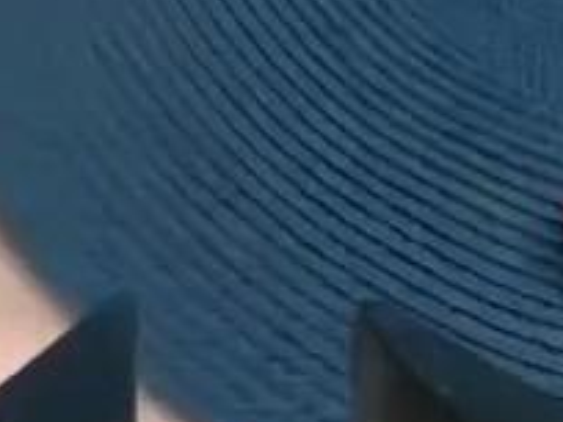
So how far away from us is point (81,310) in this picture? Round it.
That's 17 centimetres.
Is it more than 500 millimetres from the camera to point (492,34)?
Nope
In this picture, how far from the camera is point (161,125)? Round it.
About 19 centimetres from the camera.
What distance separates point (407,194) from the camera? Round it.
Close to 20 centimetres.
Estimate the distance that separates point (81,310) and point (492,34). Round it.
Somewhere around 13 centimetres.
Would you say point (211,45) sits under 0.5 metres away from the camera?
Yep
